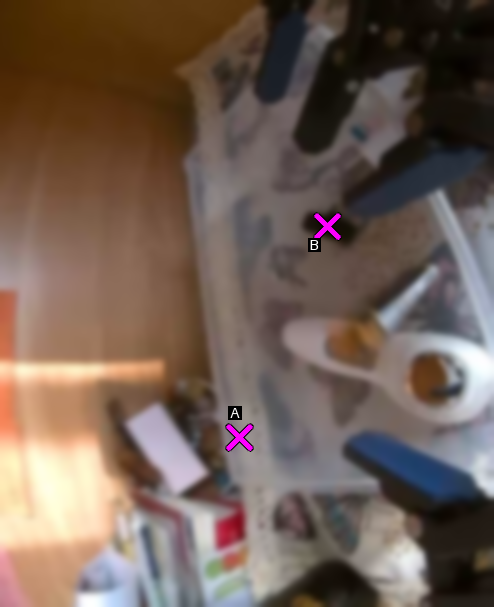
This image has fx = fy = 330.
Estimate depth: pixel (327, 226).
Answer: That's 8.5 inches.
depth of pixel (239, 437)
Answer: That's 9.2 inches.
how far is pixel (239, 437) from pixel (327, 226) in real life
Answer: About 6.6 inches, straight-line.
